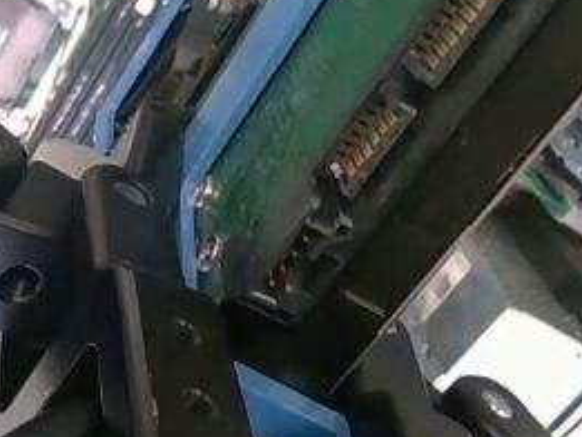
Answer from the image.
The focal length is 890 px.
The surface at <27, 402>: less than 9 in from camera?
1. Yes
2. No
1
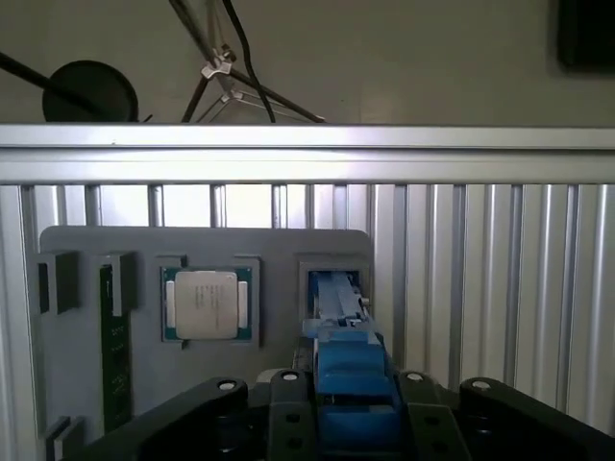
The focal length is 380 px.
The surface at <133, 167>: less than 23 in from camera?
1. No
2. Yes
2
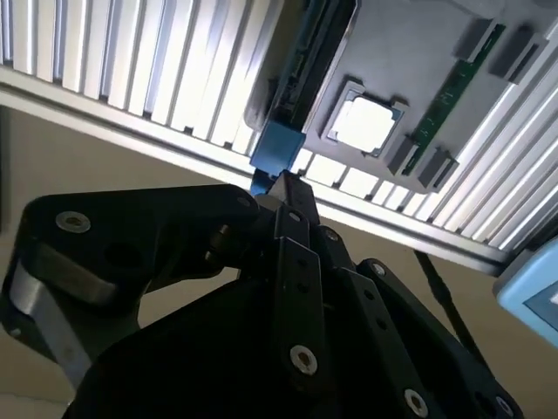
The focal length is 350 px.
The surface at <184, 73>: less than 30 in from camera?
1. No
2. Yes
2
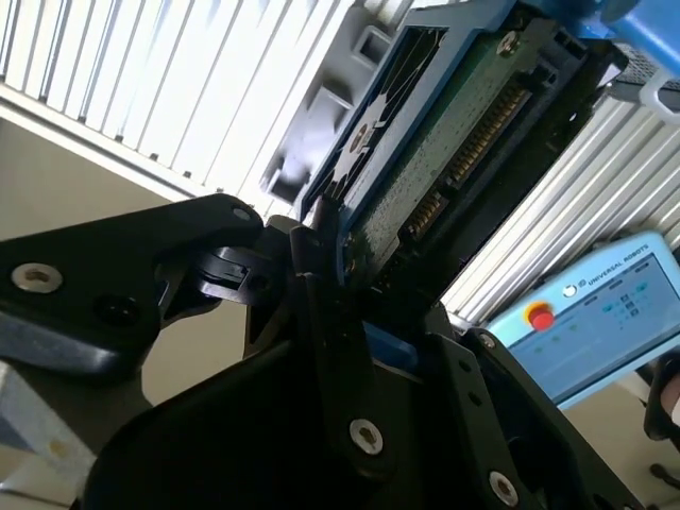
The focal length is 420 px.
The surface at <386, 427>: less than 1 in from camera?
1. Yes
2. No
2
